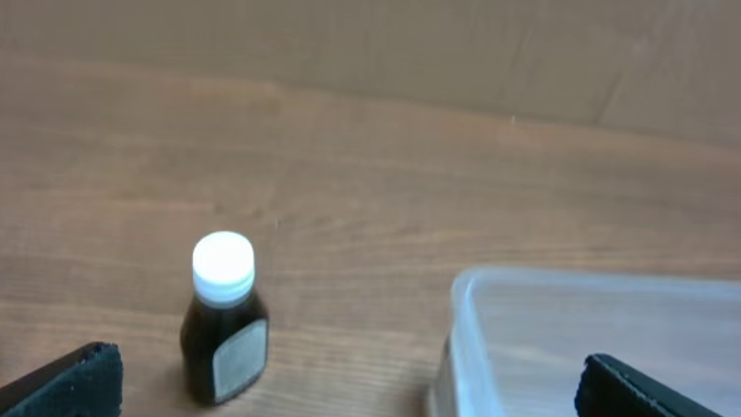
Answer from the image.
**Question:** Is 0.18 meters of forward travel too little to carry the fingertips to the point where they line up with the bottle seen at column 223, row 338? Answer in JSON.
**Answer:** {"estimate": false}

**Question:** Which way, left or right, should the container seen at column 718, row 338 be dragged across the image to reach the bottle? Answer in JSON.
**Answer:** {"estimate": "left"}

